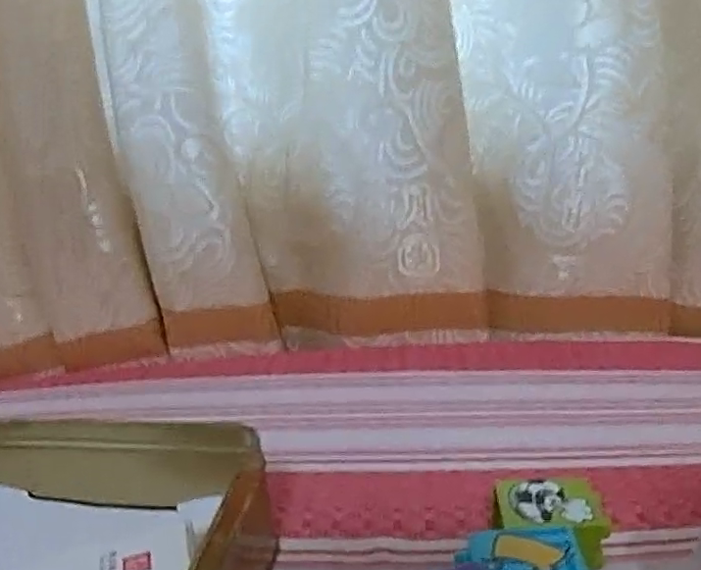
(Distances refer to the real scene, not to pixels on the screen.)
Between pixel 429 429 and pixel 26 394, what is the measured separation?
0.326 metres

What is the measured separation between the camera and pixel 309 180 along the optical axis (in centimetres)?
43.3

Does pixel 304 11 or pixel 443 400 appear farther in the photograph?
pixel 304 11

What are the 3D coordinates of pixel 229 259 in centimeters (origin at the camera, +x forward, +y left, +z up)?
(43.3, 8.7, 2.1)

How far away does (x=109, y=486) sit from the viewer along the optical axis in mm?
258

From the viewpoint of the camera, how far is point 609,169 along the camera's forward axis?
40.4 cm

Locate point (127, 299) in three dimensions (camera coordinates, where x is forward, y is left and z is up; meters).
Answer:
(0.445, 0.172, -0.004)

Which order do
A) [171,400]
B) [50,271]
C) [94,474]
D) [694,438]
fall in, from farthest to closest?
[50,271] > [171,400] > [694,438] > [94,474]

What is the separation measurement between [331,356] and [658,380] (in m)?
0.233

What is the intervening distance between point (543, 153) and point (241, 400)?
0.888 feet

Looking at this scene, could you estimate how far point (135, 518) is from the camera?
249mm

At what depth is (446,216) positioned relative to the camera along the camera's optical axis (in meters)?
0.421

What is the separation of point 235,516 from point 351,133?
0.285 metres

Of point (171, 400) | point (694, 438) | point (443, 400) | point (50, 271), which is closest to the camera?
point (694, 438)

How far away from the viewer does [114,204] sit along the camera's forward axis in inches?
16.65

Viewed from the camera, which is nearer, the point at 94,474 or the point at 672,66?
the point at 94,474

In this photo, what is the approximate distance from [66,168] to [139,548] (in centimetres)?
31.8

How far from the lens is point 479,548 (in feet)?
0.602

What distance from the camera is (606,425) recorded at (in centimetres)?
31.3

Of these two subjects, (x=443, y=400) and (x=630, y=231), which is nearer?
(x=443, y=400)

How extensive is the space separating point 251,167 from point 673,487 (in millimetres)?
358

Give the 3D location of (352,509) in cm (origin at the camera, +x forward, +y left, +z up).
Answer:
(25.9, 0.0, -10.2)

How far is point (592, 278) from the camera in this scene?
0.438m
